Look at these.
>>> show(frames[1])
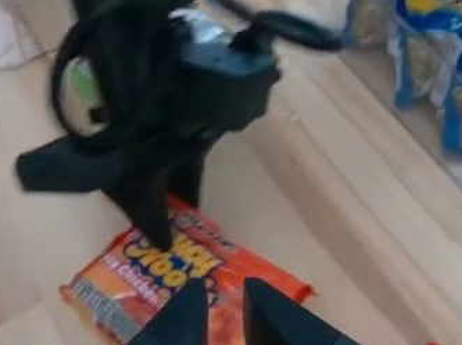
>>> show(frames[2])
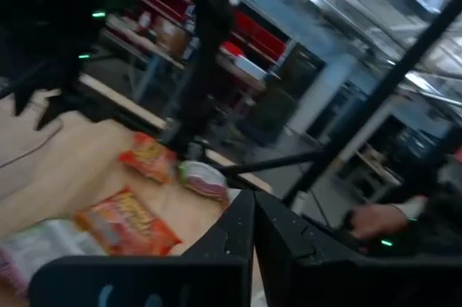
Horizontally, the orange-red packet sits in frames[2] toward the left.
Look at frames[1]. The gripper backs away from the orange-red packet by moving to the right.
